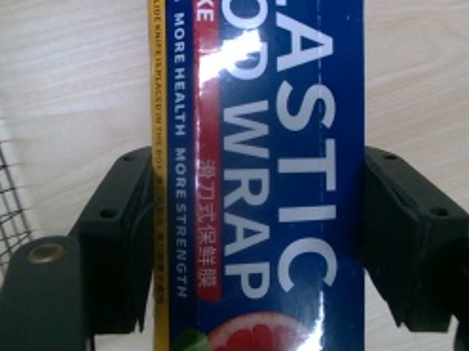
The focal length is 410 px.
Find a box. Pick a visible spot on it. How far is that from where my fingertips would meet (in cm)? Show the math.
Where the fingertips would meet: pixel (251, 179), depth ~ 11.4 cm
Box: pixel (257, 31), depth ~ 8.6 cm
Ahead = object depth - fingertip depth = 8.6 - 11.4 = -2.8 cm
Right of the fingertips ~ -0.1 cm
Down from the fingertips ~ -3.3 cm
Straight-line distance = sqrt(ahead**2 + right**2 + down**2) = sqrt((-2.8)**2 + (-0.1)**2 + (-3.3)**2) = 4.3 cm
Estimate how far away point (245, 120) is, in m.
0.085
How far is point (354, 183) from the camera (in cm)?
9.0
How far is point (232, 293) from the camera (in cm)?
8.0
